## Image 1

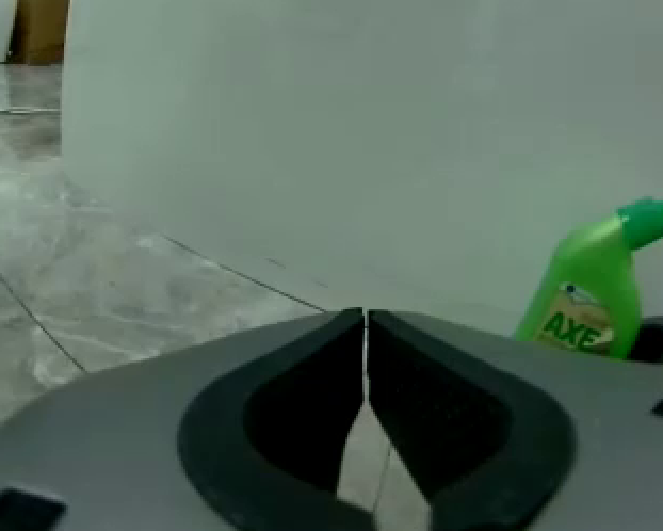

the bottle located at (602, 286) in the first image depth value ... 19 centimeters.
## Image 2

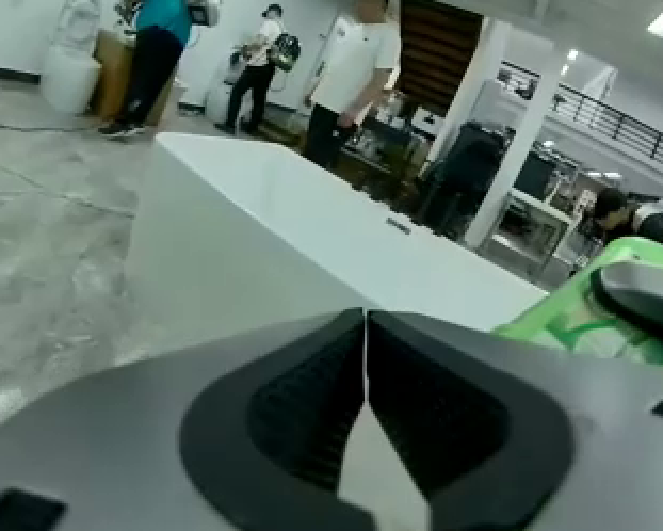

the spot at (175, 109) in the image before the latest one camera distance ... 34 centimeters.
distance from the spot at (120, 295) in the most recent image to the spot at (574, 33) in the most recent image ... 464 centimeters.
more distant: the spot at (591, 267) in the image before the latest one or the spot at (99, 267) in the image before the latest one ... The spot at (99, 267) in the image before the latest one.
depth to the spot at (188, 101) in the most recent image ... 355 centimeters.
